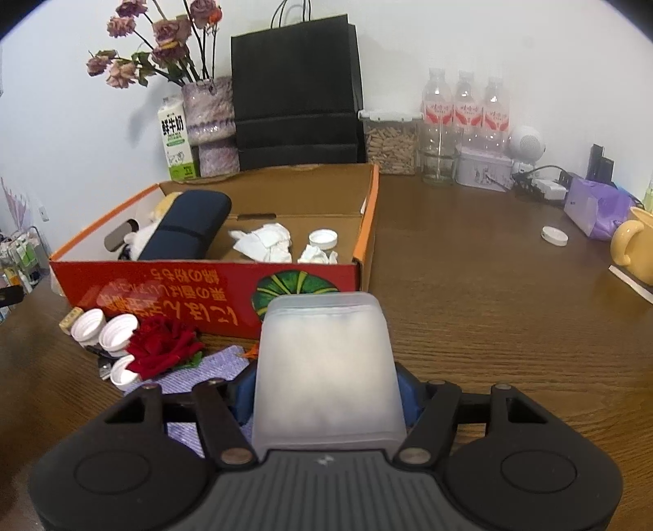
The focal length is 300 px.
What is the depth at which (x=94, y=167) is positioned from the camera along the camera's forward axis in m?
0.812

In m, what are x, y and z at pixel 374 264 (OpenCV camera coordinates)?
(0.045, -0.031, 0.299)

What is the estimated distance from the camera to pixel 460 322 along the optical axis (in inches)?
8.82

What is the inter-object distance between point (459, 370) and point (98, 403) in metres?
0.269

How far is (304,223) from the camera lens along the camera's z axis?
1.248 ft

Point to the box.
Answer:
(204, 282)

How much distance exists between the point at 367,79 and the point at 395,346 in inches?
23.20

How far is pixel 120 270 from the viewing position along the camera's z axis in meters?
0.201

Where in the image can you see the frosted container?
(327, 368)

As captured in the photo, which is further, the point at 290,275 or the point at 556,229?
the point at 556,229

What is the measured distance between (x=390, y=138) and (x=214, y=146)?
382 mm

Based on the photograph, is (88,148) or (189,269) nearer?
(189,269)

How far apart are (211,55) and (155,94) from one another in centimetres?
27.8

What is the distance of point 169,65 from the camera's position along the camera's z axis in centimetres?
46.2

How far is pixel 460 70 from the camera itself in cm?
45.8

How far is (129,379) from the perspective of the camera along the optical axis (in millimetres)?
182

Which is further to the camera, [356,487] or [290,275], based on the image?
[290,275]

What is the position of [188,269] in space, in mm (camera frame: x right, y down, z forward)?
(-93, -17, 187)

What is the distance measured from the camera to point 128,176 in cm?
81.1
